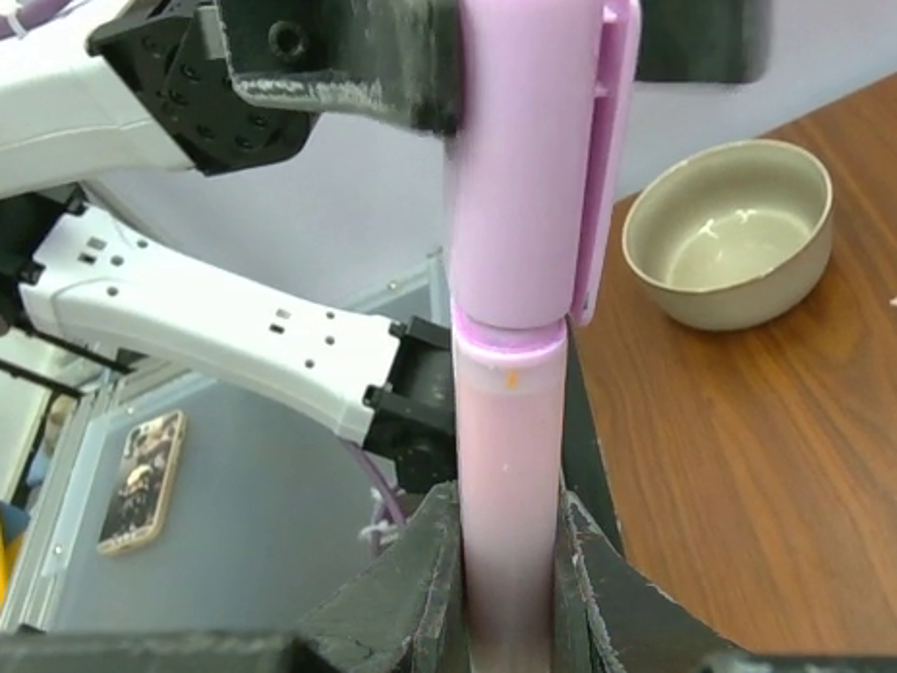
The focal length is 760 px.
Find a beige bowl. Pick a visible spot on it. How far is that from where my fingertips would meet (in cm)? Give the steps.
Where the fingertips would meet: pixel (510, 503), depth ≈ 14.9 cm
Beige bowl: pixel (727, 236), depth ≈ 57.3 cm
Forward = object depth - fingertip depth = 57.3 - 14.9 = 42.4 cm
Right of the fingertips ≈ 16.0 cm
Down from the fingertips ≈ -15.0 cm
Total distance = √(forward² + right² + down²) = √(42.4² + 16.0² + (-15.0)²) = 47.7 cm
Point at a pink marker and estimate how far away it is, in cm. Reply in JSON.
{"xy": [551, 14], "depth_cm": 6.8}
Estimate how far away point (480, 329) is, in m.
0.090
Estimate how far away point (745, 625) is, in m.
0.421
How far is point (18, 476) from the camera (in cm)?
221.3
